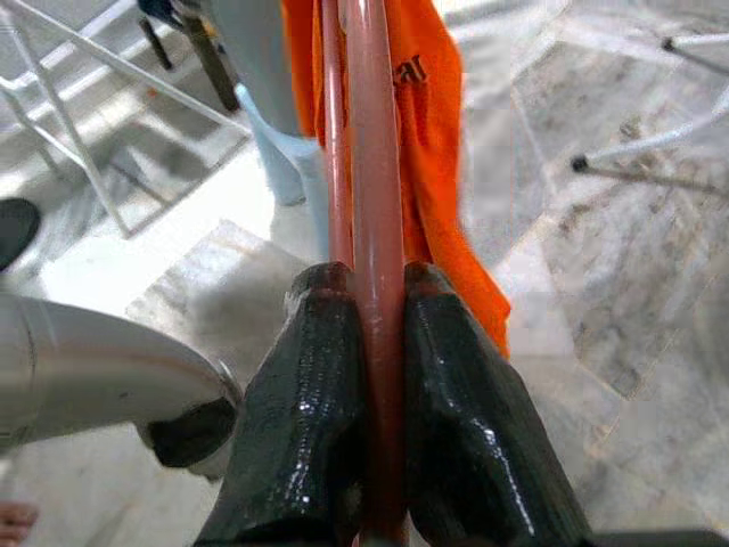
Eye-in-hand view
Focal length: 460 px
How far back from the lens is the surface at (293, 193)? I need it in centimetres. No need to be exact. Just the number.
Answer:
102
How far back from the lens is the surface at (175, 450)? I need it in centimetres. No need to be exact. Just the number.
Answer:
42
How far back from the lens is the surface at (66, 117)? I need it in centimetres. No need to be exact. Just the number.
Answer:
94
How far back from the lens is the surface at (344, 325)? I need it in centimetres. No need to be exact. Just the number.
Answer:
7
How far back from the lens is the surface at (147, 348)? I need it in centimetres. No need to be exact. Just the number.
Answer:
38
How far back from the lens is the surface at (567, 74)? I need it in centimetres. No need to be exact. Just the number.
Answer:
113
